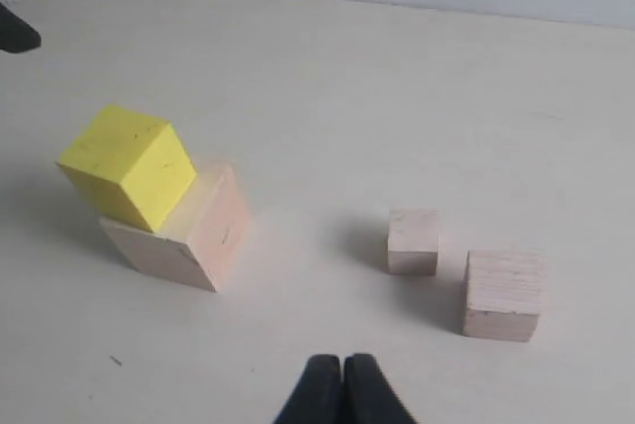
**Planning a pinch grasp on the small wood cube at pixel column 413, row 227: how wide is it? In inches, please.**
approx. 1.6 in

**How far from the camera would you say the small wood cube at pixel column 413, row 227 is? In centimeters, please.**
approx. 45.3 cm

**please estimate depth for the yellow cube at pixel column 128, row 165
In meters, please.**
approx. 0.387 m

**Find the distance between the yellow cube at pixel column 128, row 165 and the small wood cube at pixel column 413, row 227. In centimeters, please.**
approx. 21.8 cm

